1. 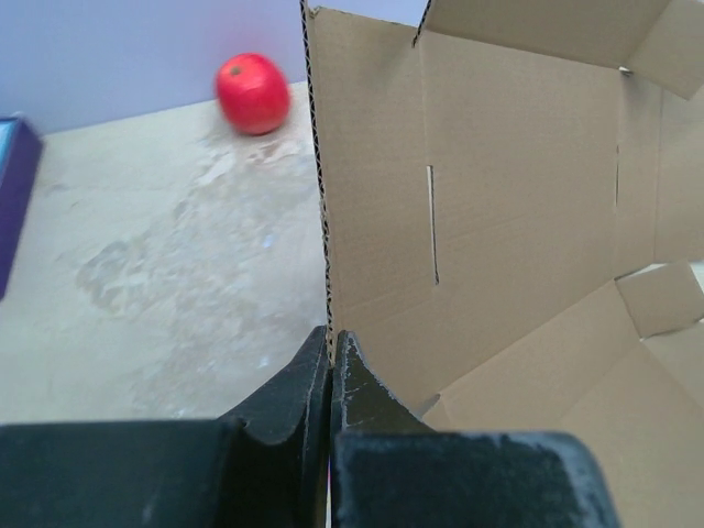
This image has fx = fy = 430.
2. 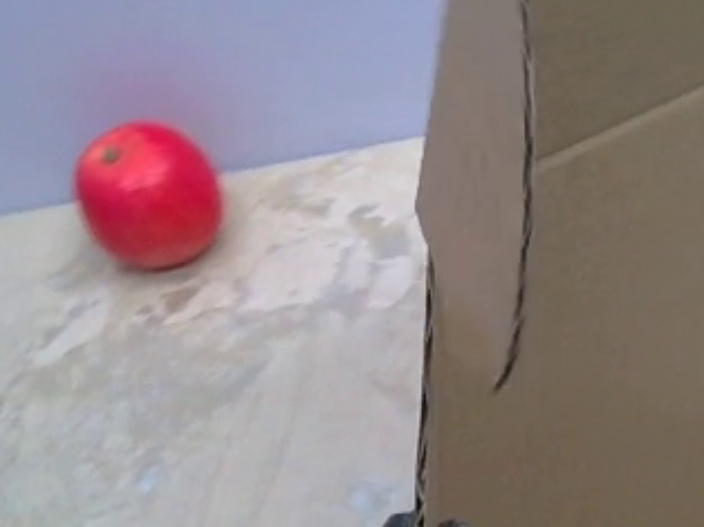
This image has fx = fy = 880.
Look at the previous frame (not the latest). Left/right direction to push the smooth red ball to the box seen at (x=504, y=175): right.
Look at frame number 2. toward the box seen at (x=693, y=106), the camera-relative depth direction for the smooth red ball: closer
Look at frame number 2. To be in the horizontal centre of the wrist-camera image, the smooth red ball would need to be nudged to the right.
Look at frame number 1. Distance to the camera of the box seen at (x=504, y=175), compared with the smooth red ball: closer.
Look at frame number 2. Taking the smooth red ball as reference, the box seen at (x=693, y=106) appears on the right side in the photo.
